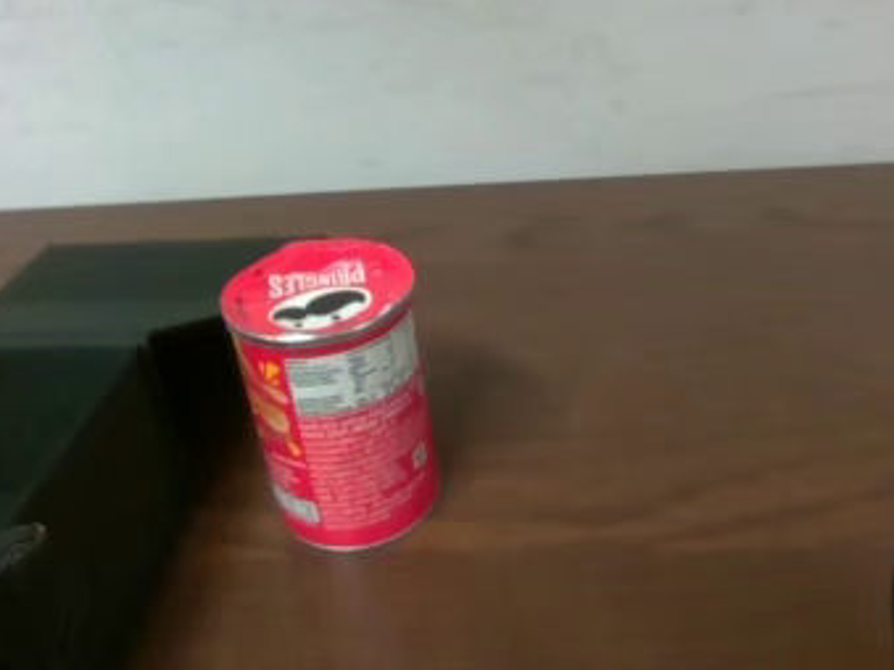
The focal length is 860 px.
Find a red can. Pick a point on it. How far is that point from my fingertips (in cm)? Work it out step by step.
Where the fingertips would meet: at (465, 590), depth: about 9.5 cm
Red can: at (320, 302), depth: about 30.3 cm
Forward = object depth - fingertip depth = 30.3 - 9.5 = 20.8 cm
Right of the fingertips: about -5.2 cm
Down from the fingertips: about -2.5 cm
Distance = sqrt(forward^2 + right^2 + down^2) = sqrt(20.8^2 + (-5.2)^2 + (-2.5)^2) = 21.6 cm
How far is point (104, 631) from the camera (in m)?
0.282
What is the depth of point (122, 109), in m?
0.632
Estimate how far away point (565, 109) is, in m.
0.612
